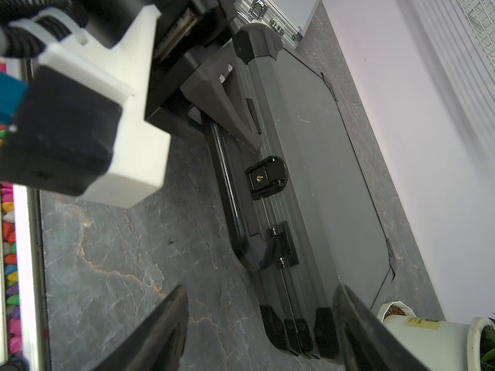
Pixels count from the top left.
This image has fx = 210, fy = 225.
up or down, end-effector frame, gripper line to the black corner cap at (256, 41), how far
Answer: up: 10.9 cm
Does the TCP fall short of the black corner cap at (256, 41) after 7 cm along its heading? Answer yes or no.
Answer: yes
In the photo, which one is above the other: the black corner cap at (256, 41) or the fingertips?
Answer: the black corner cap at (256, 41)
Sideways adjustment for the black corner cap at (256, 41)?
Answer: left: 0.4 cm
